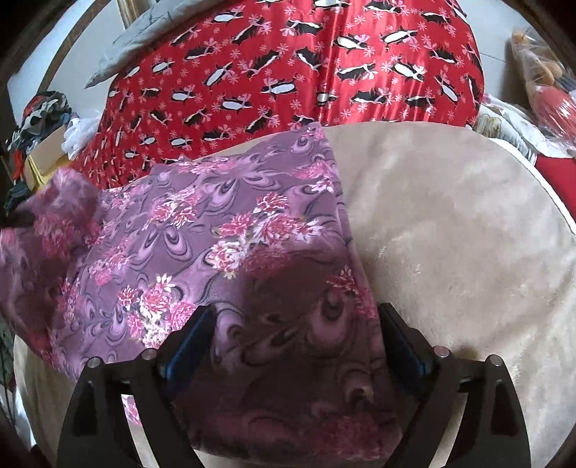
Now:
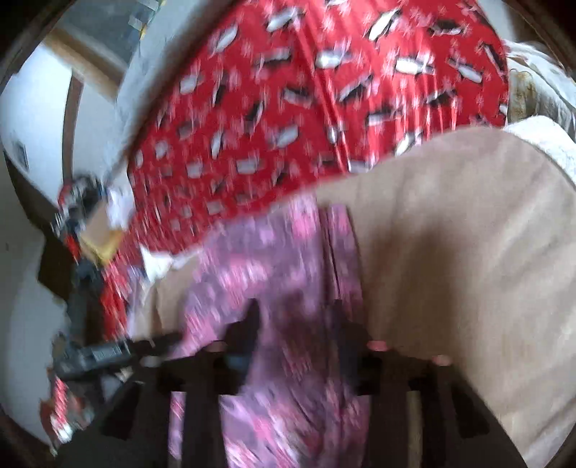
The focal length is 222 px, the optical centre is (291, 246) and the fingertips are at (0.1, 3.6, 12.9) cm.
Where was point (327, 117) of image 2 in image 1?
[325, 82]
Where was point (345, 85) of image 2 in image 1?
[350, 64]
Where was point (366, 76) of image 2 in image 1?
[369, 64]
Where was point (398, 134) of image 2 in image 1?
[376, 116]
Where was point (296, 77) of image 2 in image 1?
[316, 43]
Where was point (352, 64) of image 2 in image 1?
[363, 52]
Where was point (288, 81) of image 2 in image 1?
[307, 45]
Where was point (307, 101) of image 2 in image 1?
[315, 64]
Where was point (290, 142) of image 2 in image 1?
[284, 91]
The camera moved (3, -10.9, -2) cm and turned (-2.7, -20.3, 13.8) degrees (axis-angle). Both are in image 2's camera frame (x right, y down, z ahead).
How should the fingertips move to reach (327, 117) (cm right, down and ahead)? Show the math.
Same point in image 1: (325, 82)
Lens distortion: too large to triangulate
Estimated depth ≈ 25.3 cm
Right of the camera ≈ 4.7 cm
Down from the camera ≈ -16.9 cm
Offset = (right, down, depth) − fingertips = (4.7, -16.9, 25.3) − (0.1, 3.6, 12.9) = (4.6, -20.5, 12.4) cm
Between the fingers? no
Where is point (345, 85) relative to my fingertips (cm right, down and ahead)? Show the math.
Same point in image 1: (350, 64)
Lens distortion: too large to triangulate
Estimated depth ≈ 21.3 cm
Right of the camera ≈ 6.5 cm
Down from the camera ≈ -19.7 cm
Offset = (right, down, depth) − fingertips = (6.5, -19.7, 21.3) − (0.1, 3.6, 12.9) = (6.4, -23.3, 8.4) cm
Between the fingers? no
